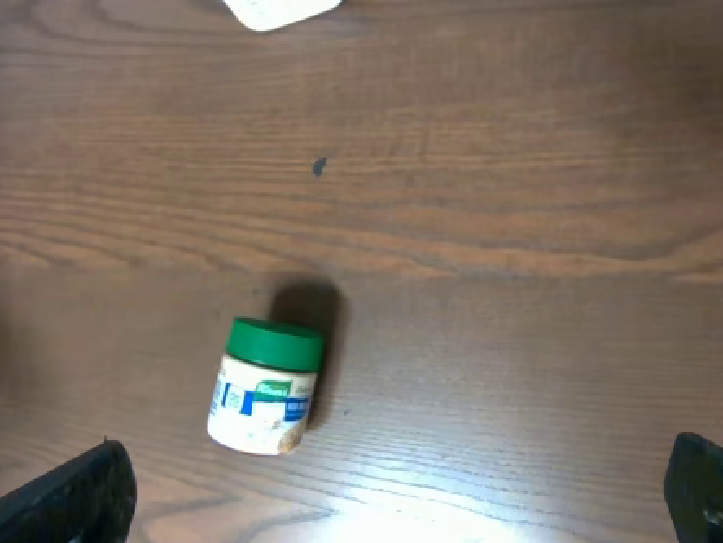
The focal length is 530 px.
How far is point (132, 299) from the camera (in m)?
0.46
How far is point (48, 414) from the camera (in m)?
0.48
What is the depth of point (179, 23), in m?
0.47
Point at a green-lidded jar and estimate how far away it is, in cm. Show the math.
Location: (274, 349)
Edge pixels: (219, 376), (309, 398)
Span in the image = sqrt((309 - 219)**2 + (398 - 376)**2) = 93 px
Real span ~ 6.2 cm
Depth = focal length * real span / span in the image = 530 * 6.2 / 93 = 35.3 cm
